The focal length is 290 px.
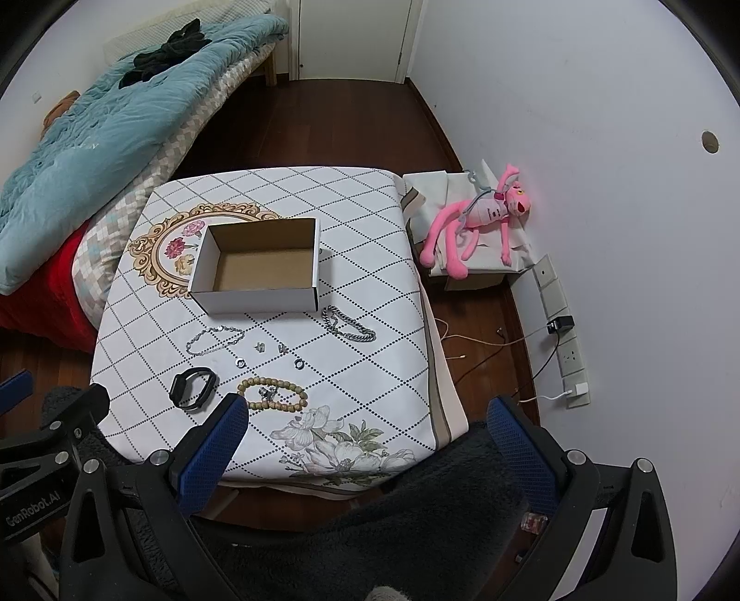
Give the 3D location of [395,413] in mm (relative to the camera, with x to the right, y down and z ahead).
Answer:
(37, 132, 365)

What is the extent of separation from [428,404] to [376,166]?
1.192 metres

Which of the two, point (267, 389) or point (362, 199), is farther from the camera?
point (362, 199)

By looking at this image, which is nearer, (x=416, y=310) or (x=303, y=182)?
(x=416, y=310)

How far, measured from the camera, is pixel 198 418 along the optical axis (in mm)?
329

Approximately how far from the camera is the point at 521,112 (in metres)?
0.666

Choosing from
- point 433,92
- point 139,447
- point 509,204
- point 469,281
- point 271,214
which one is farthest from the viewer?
point 433,92

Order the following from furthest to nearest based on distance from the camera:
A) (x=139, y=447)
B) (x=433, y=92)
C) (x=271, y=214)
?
(x=433, y=92)
(x=271, y=214)
(x=139, y=447)

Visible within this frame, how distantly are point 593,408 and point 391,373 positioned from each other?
579 millimetres

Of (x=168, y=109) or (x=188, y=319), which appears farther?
(x=168, y=109)

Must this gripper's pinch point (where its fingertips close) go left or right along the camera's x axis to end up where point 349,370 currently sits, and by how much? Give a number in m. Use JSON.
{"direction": "left", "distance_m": 0.026}

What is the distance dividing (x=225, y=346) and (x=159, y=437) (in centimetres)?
17.9

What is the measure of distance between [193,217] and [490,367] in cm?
93.3

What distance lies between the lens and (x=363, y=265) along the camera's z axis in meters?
0.457

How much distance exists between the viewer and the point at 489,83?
0.781 meters

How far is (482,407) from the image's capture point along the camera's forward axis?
0.819 meters

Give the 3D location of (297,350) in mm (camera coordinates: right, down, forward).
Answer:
(-99, 51, 389)

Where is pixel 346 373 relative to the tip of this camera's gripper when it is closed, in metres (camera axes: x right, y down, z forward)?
(-0.030, 0.044, 0.255)

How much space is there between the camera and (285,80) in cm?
166.0

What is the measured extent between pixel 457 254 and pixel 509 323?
0.356m

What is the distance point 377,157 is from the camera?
1.264 m

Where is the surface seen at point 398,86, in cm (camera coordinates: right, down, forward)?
(25.0, -184.0, 175.9)

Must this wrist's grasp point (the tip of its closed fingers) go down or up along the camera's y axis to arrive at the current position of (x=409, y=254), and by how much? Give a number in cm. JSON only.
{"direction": "up", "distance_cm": 13.9}

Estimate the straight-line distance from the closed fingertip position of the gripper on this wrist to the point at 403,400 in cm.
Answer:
26.0

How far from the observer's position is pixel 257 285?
0.420 metres

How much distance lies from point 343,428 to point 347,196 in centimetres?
41.3

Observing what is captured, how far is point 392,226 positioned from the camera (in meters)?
0.497
